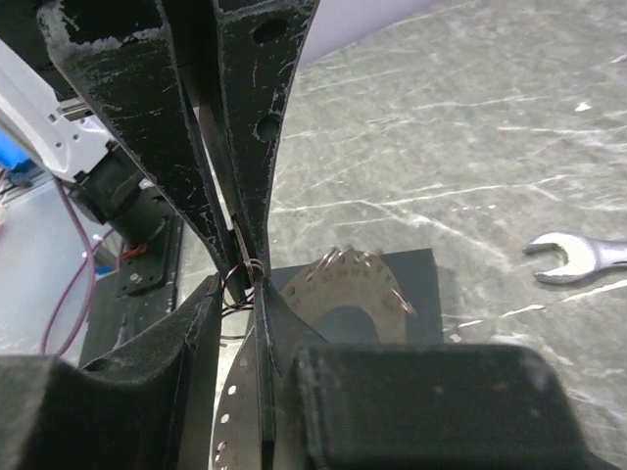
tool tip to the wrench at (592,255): 11.3 in.
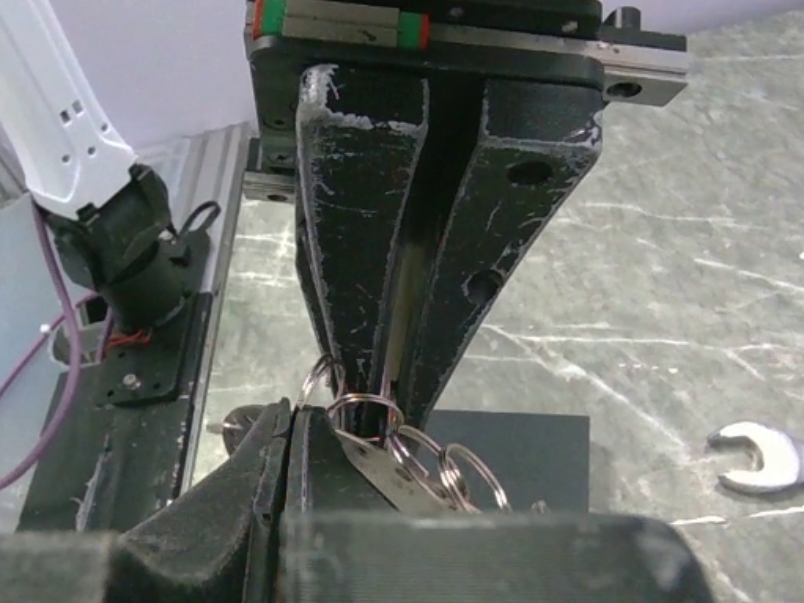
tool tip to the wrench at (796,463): 13.4 in.
